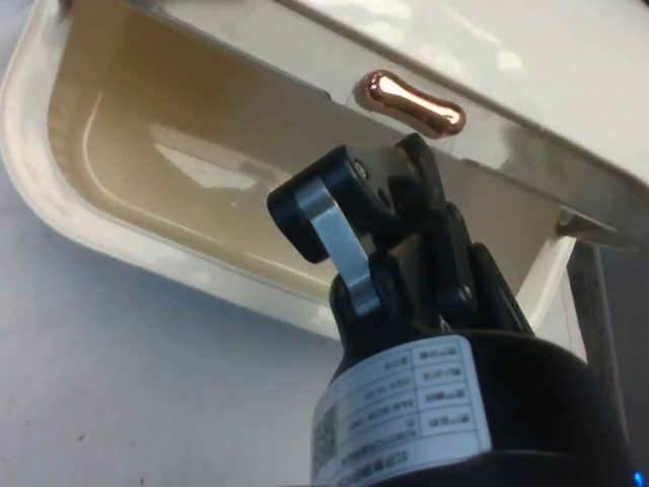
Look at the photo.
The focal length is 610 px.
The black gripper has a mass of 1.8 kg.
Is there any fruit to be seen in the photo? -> No, there isn't
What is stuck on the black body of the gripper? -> A white printed label
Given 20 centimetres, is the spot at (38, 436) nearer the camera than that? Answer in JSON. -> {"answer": false}
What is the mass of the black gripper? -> The black gripper has a mass of 1.8 kg.
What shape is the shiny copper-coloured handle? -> It is an elongated bar with rounded, slightly bulging ends.
